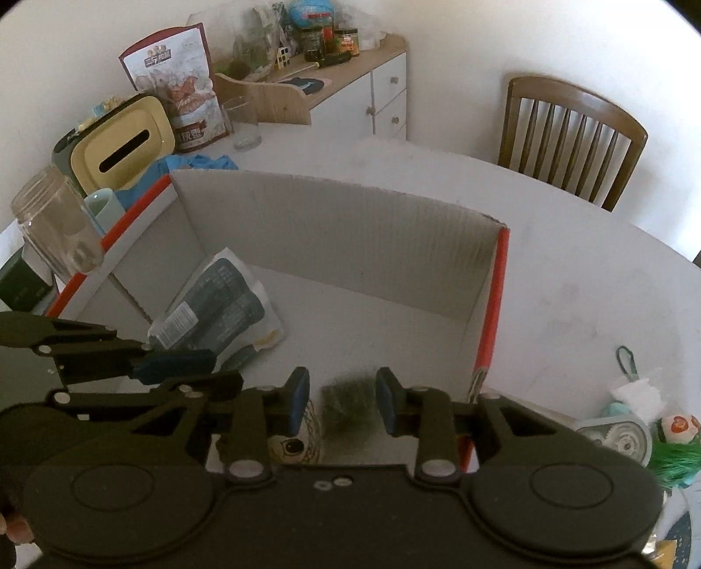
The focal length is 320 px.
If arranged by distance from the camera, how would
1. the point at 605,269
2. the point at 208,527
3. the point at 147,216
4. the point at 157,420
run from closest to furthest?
the point at 208,527, the point at 157,420, the point at 147,216, the point at 605,269

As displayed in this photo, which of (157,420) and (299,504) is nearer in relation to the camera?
(299,504)

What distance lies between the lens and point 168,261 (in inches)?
10.78

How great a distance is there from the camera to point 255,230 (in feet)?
0.88

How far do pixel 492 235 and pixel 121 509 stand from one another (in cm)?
20.0

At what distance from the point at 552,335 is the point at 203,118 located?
569 millimetres

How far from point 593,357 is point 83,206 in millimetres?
459

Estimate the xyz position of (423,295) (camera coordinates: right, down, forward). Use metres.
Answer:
(0.062, -0.003, 0.248)

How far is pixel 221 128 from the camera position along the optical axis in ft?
1.59

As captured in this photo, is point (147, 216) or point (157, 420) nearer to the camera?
point (157, 420)

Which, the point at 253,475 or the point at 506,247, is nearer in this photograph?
the point at 253,475

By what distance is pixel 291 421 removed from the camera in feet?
0.30

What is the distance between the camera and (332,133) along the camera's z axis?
45.9cm

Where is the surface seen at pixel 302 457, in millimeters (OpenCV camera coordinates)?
(-25, 97, 182)

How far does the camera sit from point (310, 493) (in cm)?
5.1

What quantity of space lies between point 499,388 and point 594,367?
0.323 feet

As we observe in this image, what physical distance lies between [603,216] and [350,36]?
0.73 m

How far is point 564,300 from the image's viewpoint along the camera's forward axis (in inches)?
10.10

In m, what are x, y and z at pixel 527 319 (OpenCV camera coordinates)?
(0.160, 0.018, 0.251)

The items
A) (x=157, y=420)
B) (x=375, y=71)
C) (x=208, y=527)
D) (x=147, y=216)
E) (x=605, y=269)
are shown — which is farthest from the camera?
(x=375, y=71)

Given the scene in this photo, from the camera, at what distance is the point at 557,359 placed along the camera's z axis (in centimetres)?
22.6

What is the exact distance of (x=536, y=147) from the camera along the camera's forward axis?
2.556 feet

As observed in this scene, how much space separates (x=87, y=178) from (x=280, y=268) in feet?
1.11
